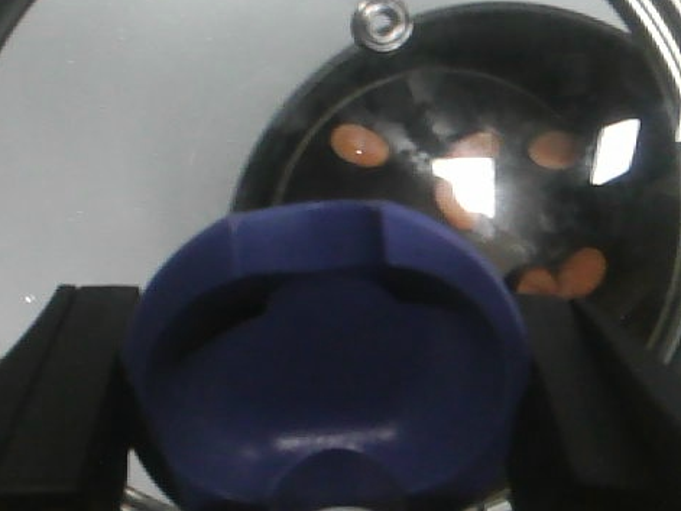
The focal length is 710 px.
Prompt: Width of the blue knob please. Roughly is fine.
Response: Roughly 0.05 m

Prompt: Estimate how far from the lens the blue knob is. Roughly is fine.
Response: Roughly 0.09 m

